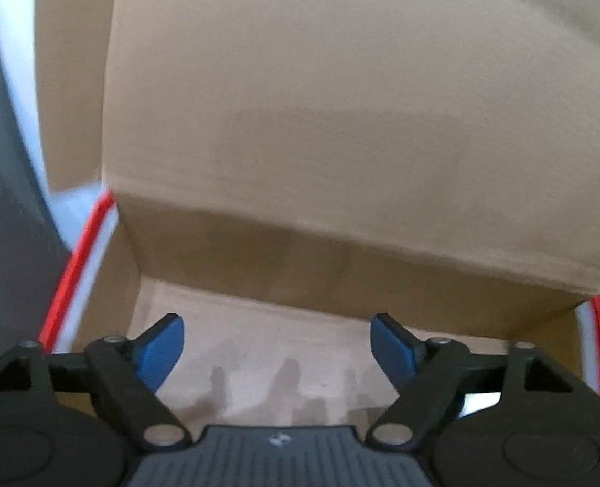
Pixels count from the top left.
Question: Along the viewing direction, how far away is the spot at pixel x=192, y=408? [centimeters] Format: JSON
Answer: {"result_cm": 21.5}

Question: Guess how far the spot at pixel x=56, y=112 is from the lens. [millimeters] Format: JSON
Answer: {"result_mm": 122}

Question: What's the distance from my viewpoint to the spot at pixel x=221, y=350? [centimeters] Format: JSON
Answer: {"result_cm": 23.6}

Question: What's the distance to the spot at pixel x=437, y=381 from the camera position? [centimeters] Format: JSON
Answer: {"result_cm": 7.9}

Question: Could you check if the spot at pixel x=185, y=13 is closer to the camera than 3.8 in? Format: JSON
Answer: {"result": false}

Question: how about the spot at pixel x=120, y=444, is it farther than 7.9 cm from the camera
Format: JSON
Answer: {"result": false}

